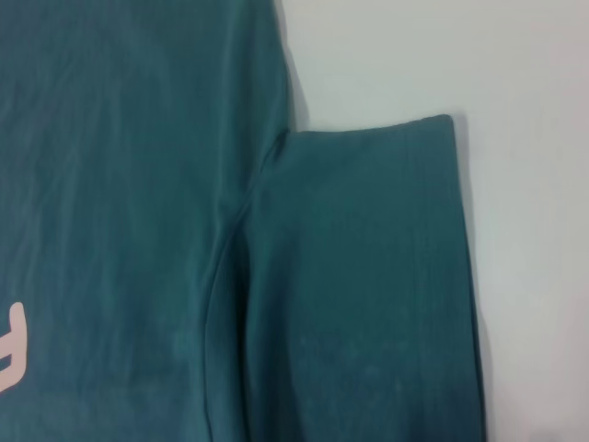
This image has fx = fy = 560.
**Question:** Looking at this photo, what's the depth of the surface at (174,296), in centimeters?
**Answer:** Estimated at 27.1cm.

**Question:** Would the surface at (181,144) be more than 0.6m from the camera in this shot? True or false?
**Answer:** false

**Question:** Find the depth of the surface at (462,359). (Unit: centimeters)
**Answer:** 20.5cm, roughly.

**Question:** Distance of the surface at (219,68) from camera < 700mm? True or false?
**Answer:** true

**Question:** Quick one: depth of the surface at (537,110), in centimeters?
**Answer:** 22.5cm, roughly.

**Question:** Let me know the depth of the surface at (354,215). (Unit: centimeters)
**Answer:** 24.4cm.

